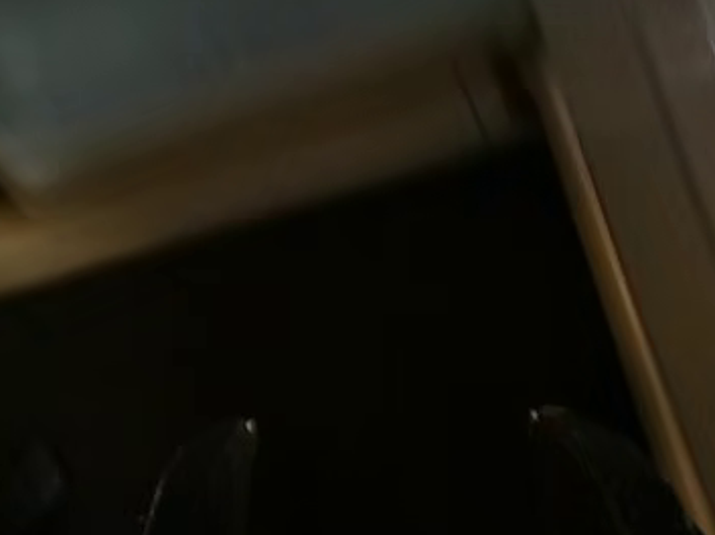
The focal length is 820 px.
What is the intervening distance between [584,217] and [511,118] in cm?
12.0

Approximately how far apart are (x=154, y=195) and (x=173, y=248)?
5.7 centimetres

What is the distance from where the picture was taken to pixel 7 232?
0.767 m

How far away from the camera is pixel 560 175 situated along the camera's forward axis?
777 millimetres

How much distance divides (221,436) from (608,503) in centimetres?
4.5

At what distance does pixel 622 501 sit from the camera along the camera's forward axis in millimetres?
82

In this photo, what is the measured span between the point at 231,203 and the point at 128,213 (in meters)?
0.099

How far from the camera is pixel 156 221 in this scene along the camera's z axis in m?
0.780

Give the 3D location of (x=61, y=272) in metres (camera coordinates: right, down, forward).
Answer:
(-0.279, 0.005, 0.761)

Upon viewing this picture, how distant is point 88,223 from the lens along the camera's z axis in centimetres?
77.6

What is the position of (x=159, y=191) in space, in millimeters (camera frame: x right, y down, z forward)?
(-192, -73, 788)

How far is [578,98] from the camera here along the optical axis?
0.727m

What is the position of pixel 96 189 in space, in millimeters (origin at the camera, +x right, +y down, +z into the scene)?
(-253, -75, 786)

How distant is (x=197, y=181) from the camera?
79.3cm

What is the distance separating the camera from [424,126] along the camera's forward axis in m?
0.805

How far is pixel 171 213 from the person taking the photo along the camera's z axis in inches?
30.83

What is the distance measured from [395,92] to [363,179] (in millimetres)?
95

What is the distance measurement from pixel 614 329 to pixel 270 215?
13.01 inches
